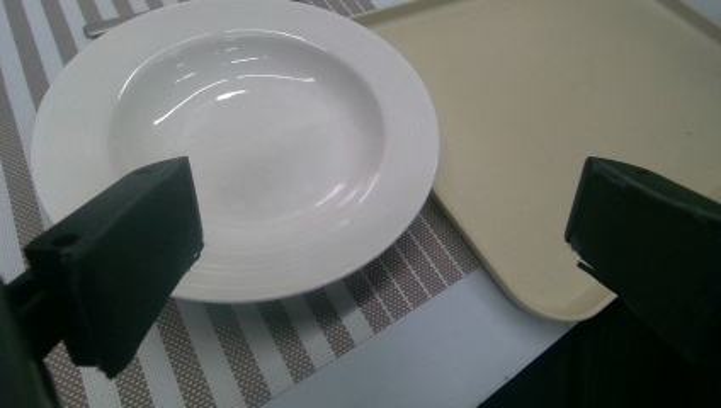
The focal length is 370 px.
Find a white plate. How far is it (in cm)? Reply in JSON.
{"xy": [233, 141], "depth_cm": 22.7}
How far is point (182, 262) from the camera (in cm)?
8.1
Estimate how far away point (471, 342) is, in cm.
19.5
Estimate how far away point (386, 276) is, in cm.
20.6
